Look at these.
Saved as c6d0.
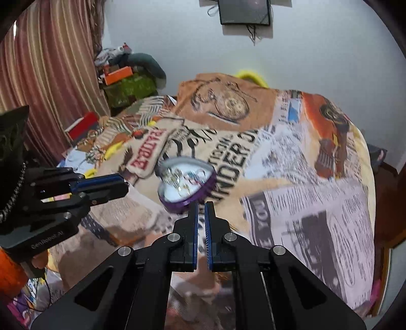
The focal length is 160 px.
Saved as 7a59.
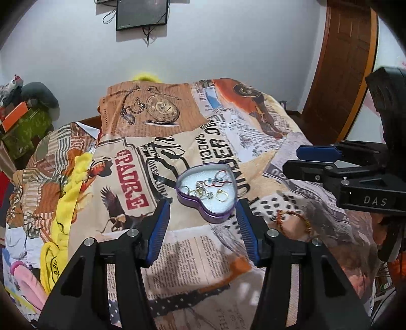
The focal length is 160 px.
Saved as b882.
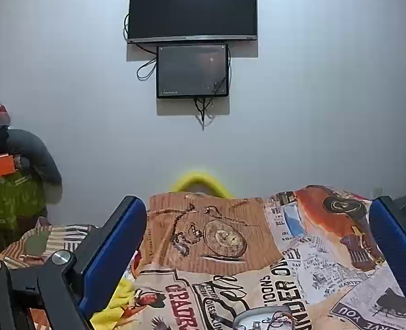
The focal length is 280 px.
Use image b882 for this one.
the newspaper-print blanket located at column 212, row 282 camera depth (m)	0.57
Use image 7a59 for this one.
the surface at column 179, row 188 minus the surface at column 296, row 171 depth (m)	0.12
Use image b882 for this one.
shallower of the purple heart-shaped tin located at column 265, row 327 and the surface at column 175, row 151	purple heart-shaped tin located at column 265, row 327
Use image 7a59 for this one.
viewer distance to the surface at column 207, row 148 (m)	0.34
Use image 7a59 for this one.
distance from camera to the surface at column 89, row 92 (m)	0.99
